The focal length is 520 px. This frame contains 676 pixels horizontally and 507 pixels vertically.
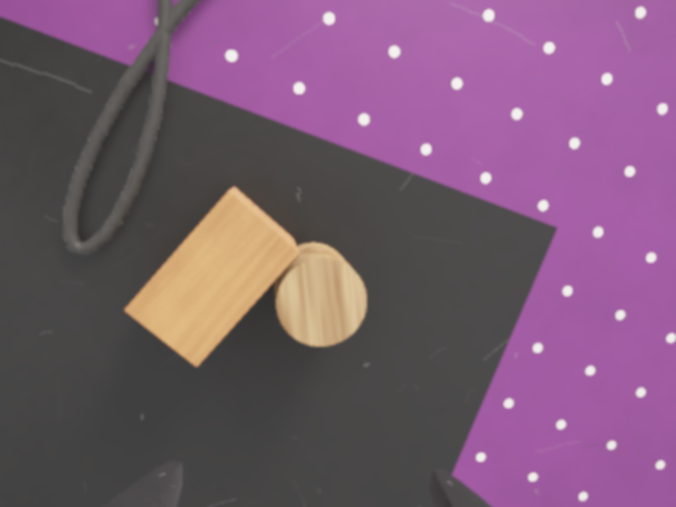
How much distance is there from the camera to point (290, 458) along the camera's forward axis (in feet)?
0.877

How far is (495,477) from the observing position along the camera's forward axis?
287mm

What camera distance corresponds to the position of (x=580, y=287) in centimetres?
27.6

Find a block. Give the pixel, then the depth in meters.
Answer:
[213,278], 0.204 meters

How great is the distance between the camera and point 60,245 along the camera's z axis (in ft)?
0.766

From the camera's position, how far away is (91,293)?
0.784 ft

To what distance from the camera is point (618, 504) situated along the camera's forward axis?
0.301m

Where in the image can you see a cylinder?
(319, 296)

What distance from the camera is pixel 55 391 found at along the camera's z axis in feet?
0.800

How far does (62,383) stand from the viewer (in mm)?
244
